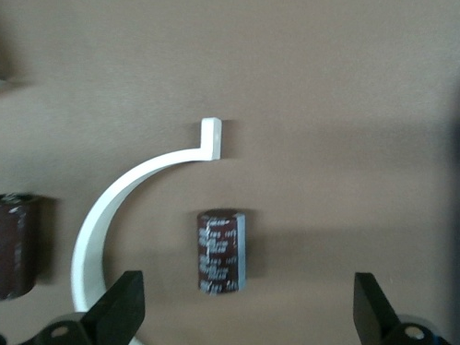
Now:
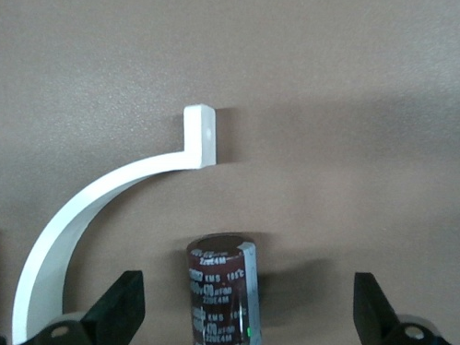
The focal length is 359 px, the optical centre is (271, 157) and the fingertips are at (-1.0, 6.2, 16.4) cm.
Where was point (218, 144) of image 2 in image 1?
[222, 144]
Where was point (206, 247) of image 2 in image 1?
[211, 214]
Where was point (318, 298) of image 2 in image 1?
[288, 257]
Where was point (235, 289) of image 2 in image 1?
[230, 243]
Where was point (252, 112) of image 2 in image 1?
[247, 123]
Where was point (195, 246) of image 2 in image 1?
[204, 214]
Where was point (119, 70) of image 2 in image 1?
[155, 89]
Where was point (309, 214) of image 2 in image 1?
[284, 198]
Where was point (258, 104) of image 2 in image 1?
[252, 119]
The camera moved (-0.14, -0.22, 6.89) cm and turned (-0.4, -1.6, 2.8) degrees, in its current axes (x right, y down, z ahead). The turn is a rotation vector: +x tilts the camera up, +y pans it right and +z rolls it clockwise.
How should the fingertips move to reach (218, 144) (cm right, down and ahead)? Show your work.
Same point in image 1: (222, 144)
Lens distortion: small
Corrected for the turn = (222, 144) rotated by (0.4, 1.6, -2.8) degrees = (232, 144)
Disparity in x = 232 - 218 = 14 px
Pixels from centre = 232 - 271 = -39 px
Depth = (focal length * move right - pixels from centre * move ahead) / disparity = (359 * (-0.14) - (-39) * 6.89) / 14 = (-50.26 - (-268.71)) / 14 = 218.45 / 14 = 15.6 cm
Right of the camera = (x - centre x) * depth / focal length = (218 - 271) * 15.6 / 359 = -2.3 cm
Down from the camera = (y - centre y) * depth / focal length = (144 - 157) * 15.6 / 359 = -0.6 cm
Offset = (right, down, depth) - fingertips = (-2.3, -0.6, 15.6) - (-1.0, 6.2, 16.4) = (-1.3, -6.8, -0.8) cm
Between the fingers? no
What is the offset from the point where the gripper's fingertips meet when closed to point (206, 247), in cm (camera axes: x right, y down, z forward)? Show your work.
Same point in image 1: (211, 214)
Lens distortion: small
Corrected for the turn = (211, 214) rotated by (0.4, 1.6, -2.8) degrees = (224, 214)
Disparity in y = 214 - 247 = -33 px
Pixels from centre = 214 - 157 = 57 px
Depth = (focal length * move down - pixels from centre * move ahead) / disparity = (359 * (-0.22) - 57 * 6.89) / (-33) = (-78.98 - 392.73) / (-33) = -471.71 / (-33) = 14.3 cm
Right of the camera = (x - centre x) * depth / focal length = (206 - 271) * 14.3 / 359 = -2.6 cm
Down from the camera = (y - centre y) * depth / focal length = (247 - 157) * 14.3 / 359 = 3.6 cm
Offset = (right, down, depth) - fingertips = (-2.6, 3.6, 14.3) - (-1.0, 6.2, 16.4) = (-1.6, -2.6, -2.1) cm
Between the fingers? no
